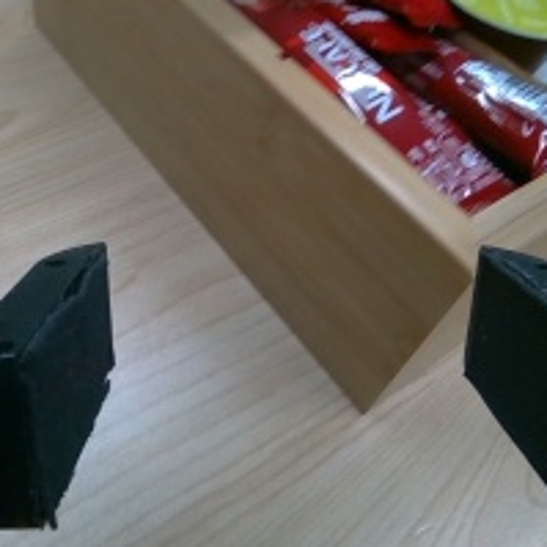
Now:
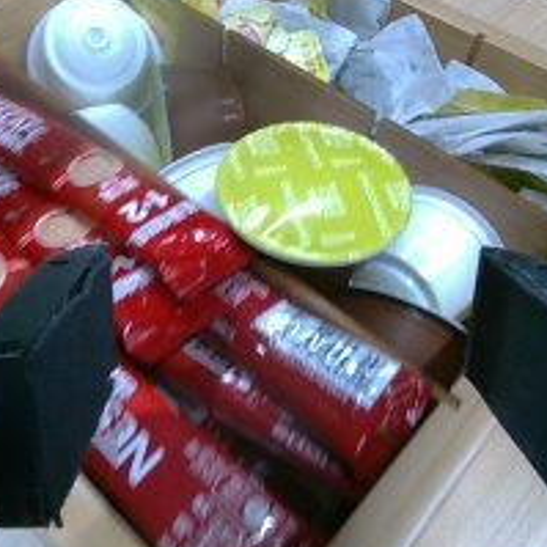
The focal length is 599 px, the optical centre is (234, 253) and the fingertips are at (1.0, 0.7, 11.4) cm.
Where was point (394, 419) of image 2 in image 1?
out of view
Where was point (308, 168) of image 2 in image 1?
out of view
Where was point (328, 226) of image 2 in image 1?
[527, 14]
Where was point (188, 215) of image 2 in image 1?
out of view
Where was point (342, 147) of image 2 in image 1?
out of view
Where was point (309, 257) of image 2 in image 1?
[512, 28]
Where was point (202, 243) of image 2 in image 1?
[431, 0]
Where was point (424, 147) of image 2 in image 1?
out of view
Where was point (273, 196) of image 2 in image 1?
out of view
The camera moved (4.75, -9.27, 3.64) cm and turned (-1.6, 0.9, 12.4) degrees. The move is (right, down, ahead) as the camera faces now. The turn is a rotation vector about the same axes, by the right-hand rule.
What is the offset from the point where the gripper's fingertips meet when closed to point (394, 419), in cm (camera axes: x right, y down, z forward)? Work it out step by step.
Same point in image 1: out of view, so can't triangulate
Depth ≈ 13.1 cm
Right of the camera = (x - centre x) × depth / focal length = (394 - 234) × 13.1 / 599 = 3.5 cm
Down from the camera = (y - centre y) × depth / focal length = (419 - 253) × 13.1 / 599 = 3.6 cm
From the fingertips = (right, down, depth) - fingertips = (3.5, 3.6, 13.1) - (1.0, 0.7, 11.4) = (2.5, 2.9, 1.7) cm
Between the fingers? no
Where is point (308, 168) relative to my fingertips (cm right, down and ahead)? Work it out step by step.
Same point in image 1: out of view, so can't triangulate
Depth ≈ 16.3 cm
Right of the camera = (x - centre x) × depth / focal length = (308 - 234) × 16.3 / 599 = 2.0 cm
Down from the camera = (y - centre y) × depth / focal length = (168 - 253) × 16.3 / 599 = -2.3 cm
From the fingertips = (right, down, depth) - fingertips = (2.0, -2.3, 16.3) - (1.0, 0.7, 11.4) = (1.0, -3.0, 4.9) cm
Between the fingers? no
